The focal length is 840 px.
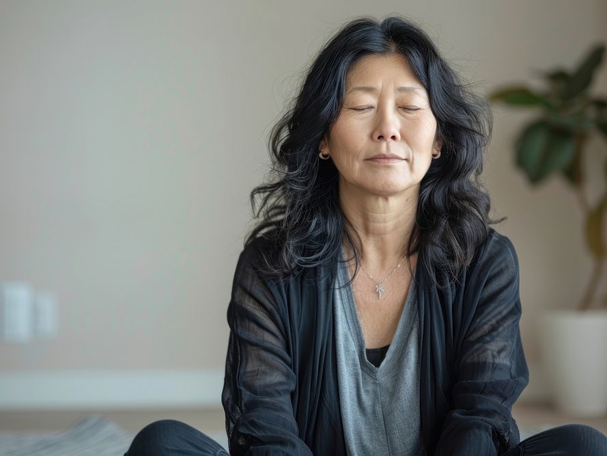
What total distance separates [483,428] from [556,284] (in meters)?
2.31

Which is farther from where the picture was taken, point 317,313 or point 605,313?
point 605,313

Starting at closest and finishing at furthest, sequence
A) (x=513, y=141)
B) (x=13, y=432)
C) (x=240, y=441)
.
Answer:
1. (x=240, y=441)
2. (x=13, y=432)
3. (x=513, y=141)

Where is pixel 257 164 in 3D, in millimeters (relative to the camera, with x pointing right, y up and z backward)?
(-202, 281, -3710)

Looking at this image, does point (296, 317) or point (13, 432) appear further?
point (13, 432)

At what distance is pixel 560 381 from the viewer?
334cm

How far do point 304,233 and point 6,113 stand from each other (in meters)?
2.47

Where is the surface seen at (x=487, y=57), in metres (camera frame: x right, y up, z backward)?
(0.79, 0.74, -3.64)

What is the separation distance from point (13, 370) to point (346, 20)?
7.00 feet

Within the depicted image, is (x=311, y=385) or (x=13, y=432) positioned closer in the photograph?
(x=311, y=385)

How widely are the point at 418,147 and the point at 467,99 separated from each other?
0.66ft

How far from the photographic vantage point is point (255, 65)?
146 inches

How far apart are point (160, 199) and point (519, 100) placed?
1589 mm

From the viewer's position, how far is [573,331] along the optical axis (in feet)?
10.7

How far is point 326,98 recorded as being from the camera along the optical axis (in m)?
1.61

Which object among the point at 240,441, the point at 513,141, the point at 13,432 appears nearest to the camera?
the point at 240,441

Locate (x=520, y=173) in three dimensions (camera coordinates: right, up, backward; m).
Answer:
(0.94, 0.23, -3.64)

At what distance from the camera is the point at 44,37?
370 centimetres

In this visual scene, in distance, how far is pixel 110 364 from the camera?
12.2 feet

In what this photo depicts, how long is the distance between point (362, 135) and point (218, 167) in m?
2.17

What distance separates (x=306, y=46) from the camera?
3690 mm

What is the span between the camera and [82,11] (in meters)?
3.70

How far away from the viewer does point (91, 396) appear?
370cm
